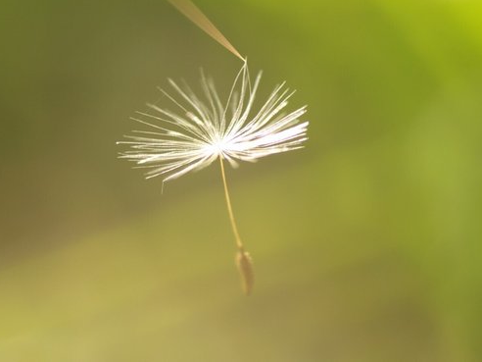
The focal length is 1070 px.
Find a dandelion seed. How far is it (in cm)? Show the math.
Location: (213, 129)
Endpoints: (120, 143), (305, 110)
Size in the image = √((305 − 120)² + (143 − 110)²) = 188 px
Actual size ≈ 1.2 cm
Depth = focal length × actual size ÷ size in the image = 1070 × 1.2 ÷ 188 = 6.8 cm
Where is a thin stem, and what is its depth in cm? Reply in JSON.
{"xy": [229, 206], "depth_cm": 7.5}
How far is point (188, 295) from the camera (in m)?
0.075
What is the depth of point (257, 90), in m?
0.073
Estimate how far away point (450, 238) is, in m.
0.075
